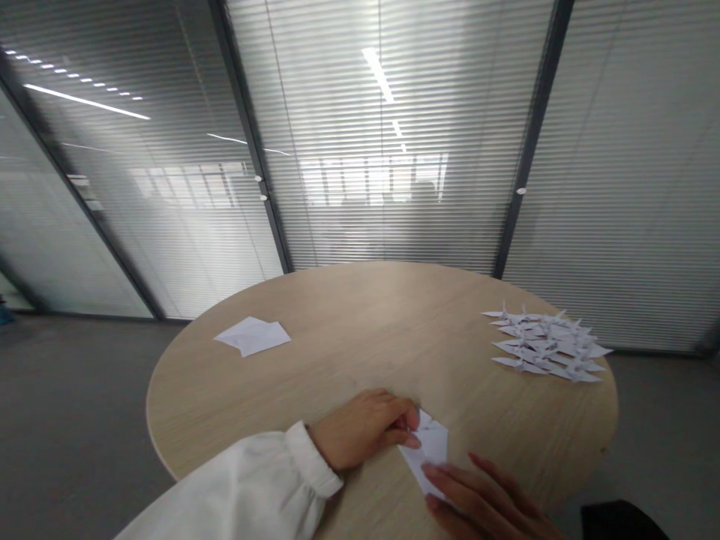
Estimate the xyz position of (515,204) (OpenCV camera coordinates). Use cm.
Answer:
(64.7, -36.3, 95.6)

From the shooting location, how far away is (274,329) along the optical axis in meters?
0.520

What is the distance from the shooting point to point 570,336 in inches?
16.68

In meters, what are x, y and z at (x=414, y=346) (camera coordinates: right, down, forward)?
(0.102, 0.189, 0.437)

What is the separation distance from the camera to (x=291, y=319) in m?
0.554

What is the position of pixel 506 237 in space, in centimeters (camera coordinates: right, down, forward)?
(65.7, -19.7, 103.2)

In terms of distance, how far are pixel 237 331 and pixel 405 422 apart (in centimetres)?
39.1

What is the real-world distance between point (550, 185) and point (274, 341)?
1.197 metres

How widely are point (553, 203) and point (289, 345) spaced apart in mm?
1172

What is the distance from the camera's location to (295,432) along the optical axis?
0.232 metres

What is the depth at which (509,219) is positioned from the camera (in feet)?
3.225

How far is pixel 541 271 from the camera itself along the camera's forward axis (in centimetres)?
103.3

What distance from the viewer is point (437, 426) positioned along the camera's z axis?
0.287m

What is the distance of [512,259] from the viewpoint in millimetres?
1068

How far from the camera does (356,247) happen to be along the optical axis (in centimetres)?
221.8

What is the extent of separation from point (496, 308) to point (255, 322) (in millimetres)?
555

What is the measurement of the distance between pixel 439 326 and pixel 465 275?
35.3 centimetres

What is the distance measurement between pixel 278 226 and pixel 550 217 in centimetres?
124.1
